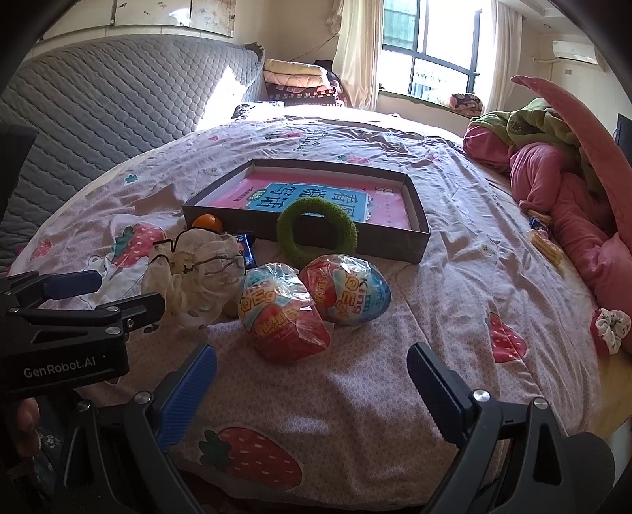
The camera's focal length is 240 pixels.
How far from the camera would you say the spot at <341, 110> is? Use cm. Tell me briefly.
About 123.8 centimeters.
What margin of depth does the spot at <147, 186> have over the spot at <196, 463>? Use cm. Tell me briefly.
Roughly 28.2 centimeters farther from the camera.
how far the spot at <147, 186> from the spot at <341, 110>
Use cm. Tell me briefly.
It's about 129.0 centimeters.
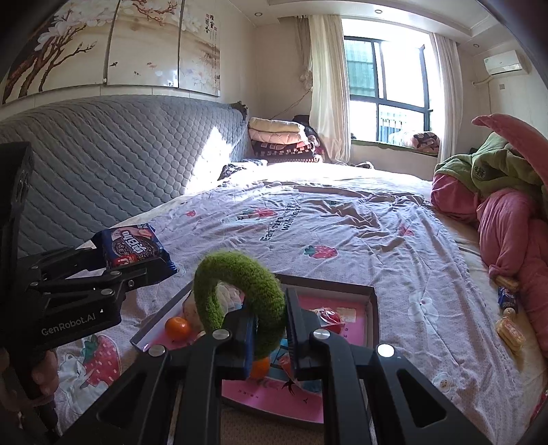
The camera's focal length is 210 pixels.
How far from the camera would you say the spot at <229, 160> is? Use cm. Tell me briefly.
About 144.9 centimeters.
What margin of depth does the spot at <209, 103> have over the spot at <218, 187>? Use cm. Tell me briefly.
Roughly 32.8 centimeters farther from the camera.
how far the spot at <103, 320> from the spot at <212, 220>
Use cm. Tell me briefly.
It's about 57.4 centimeters.
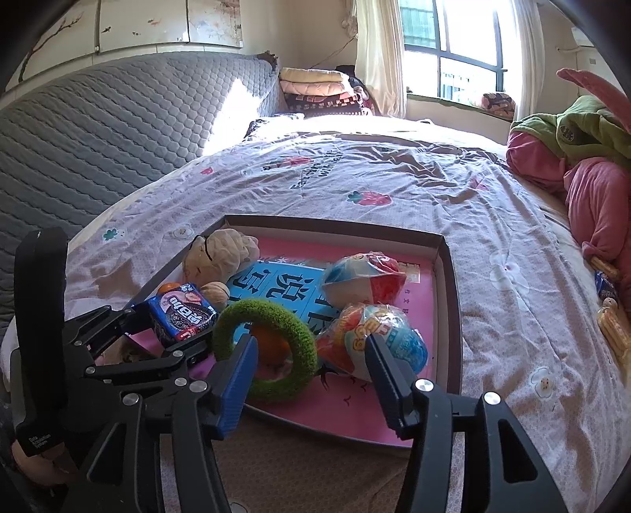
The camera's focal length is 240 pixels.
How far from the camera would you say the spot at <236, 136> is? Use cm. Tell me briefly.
About 106.7 centimeters.
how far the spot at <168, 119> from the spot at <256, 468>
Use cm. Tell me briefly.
It's about 106.3 centimeters.
